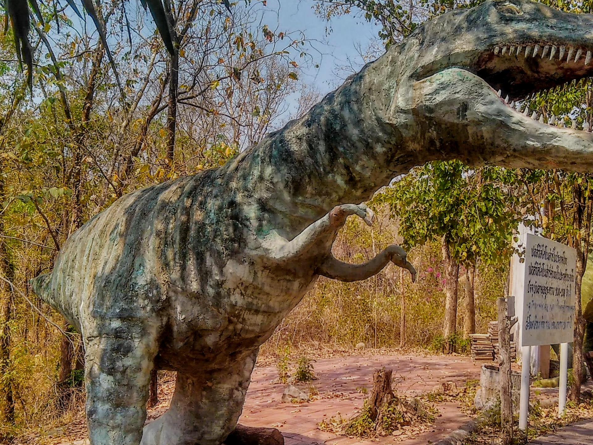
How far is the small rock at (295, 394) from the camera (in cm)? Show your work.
Opposite edges: (281, 397), (308, 396)
Real span ≈ 38.1 cm
Span in the image = √((308 − 281)² + (397 − 396)²) = 27 px
Focal length ≈ 560 px
Depth = focal length × real span ÷ span in the image = 560 × 38.1 ÷ 27 = 790.2 cm
